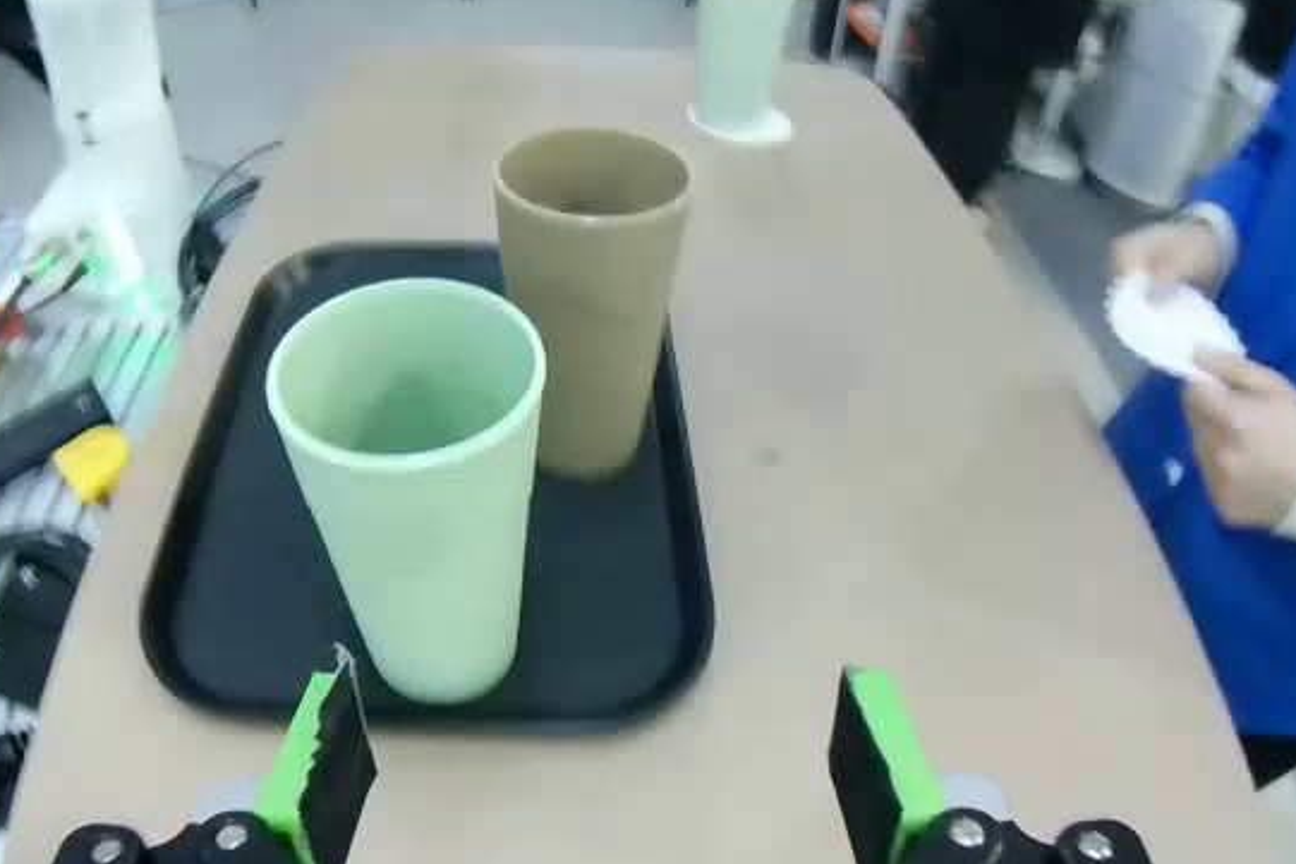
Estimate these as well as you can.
How wide does the hand have to open to take the mint cup?
(A) 5.6 inches (B) 3.1 inches
B
Depth-wise, which is further back, the tray or the mint cup?
(A) the mint cup (B) the tray
B
Tell me the distance between the tray seen at (x=223, y=573) and the mint cup seen at (x=410, y=482).
(A) 13.8 inches (B) 8.0 inches
B
